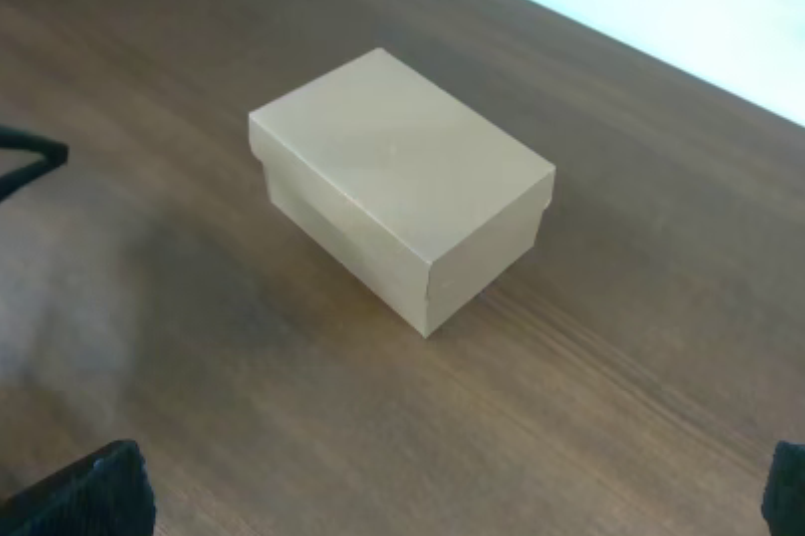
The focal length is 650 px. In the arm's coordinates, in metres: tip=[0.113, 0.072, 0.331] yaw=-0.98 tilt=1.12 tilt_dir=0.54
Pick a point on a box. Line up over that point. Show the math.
Box: pixel (405, 182)
Spot straight below the gripper: below the picture
Error right in the picture ≈ -0.021 m
Error up in the picture ≈ 0.290 m
Picture right, in the arm's axes = (cos(yaw), sin(yaw)) = (cos(-0.98), sin(-0.98)) = (0.557, -0.830)
Picture up, in the arm's axes = (-sin(yaw), cos(yaw)) = (0.830, 0.557)
Move = error right × picture right + error up × picture up = -0.021 × (0.557, -0.830) + 0.290 × (0.830, 0.557) = (0.229, 0.179) m
Target = tip + move = (0.113, 0.072) + (0.229, 0.179) = (0.342, 0.251) m
Distance to move = √(0.229² + 0.179²) = 0.291 m
Lined up before moving (within 0.02 m)? 0.291 ≥ 0.02, so no
